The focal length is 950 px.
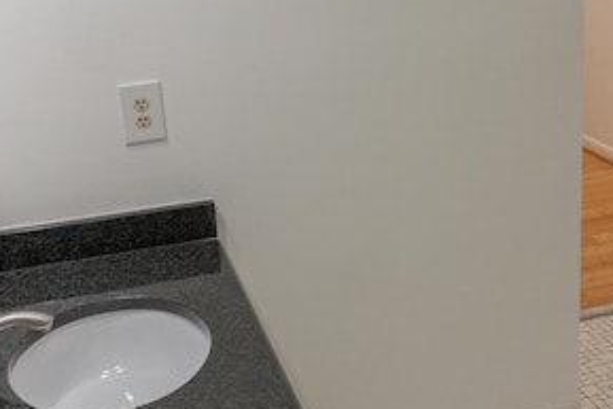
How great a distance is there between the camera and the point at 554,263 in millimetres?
2471

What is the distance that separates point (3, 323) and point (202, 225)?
0.71 m

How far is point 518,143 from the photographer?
7.65 feet

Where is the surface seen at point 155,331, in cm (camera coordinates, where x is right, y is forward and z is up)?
(-27, 178, -23)

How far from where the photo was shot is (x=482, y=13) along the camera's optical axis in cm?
220

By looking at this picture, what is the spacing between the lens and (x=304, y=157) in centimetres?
217

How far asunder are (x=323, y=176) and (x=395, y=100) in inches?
9.7

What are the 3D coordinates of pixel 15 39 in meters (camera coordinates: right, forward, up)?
(-0.57, 1.91, 0.33)

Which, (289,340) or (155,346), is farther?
(289,340)

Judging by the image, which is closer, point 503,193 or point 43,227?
point 43,227

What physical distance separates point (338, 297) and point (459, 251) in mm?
331

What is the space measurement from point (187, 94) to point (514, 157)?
83 cm

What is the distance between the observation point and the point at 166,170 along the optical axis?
2.08m

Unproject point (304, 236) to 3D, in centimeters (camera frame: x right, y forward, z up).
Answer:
(0, 224, -7)

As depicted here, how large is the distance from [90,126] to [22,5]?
273 mm

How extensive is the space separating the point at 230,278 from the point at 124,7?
0.59m

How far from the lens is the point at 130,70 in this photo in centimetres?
199

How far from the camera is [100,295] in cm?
183

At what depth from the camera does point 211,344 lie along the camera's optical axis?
5.23 ft

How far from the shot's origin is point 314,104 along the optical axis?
2.14 meters
